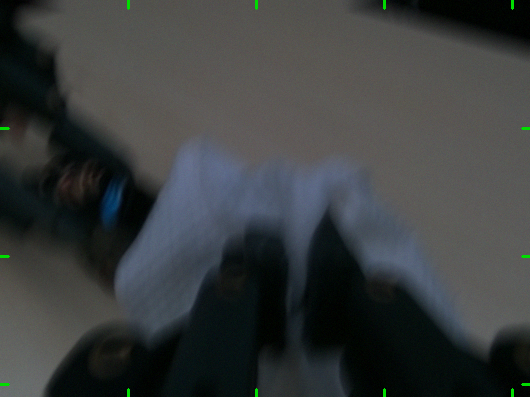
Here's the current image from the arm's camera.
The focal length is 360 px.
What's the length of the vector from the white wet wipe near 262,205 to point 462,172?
202 millimetres.
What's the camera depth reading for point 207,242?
97 millimetres.
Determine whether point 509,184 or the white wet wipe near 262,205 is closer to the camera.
The white wet wipe near 262,205.
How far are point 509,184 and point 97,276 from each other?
255 millimetres.
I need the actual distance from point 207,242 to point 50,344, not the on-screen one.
111 millimetres.
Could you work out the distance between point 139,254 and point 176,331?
38 millimetres.
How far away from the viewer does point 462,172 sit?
244 millimetres.
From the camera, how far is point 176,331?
67 millimetres.
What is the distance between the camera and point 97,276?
178 millimetres.
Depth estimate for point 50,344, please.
153 millimetres.
